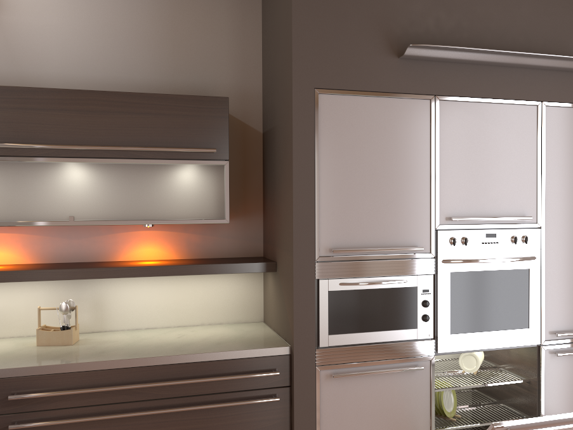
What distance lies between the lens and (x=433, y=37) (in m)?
2.62

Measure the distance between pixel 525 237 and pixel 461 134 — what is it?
61 centimetres

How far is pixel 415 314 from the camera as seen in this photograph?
2623mm

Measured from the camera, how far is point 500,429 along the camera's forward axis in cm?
227

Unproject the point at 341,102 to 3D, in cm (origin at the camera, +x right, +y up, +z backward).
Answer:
(25, 50, -252)

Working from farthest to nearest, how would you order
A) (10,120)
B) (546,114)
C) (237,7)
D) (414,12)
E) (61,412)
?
(237,7)
(546,114)
(414,12)
(10,120)
(61,412)

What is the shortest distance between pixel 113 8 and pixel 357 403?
2245mm

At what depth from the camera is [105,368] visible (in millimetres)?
2307

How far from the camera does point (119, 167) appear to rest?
2552 millimetres

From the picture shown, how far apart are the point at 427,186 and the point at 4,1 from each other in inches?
86.0

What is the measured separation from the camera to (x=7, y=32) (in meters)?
2.71

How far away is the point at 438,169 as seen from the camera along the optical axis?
2645mm

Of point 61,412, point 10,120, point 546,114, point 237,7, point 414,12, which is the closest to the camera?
point 61,412

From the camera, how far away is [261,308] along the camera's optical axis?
9.99 ft

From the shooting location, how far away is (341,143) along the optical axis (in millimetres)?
2523

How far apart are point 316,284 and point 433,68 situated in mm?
1145

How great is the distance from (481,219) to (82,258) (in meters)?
1.96

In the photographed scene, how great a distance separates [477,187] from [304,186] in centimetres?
88

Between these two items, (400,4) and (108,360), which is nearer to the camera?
(108,360)

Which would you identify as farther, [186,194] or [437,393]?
[437,393]

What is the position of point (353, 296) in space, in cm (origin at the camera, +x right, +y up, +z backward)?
(31, -37, -254)

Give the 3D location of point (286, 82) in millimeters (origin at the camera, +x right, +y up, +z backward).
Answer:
(0, 600, -2547)

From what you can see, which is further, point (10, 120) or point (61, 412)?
point (10, 120)
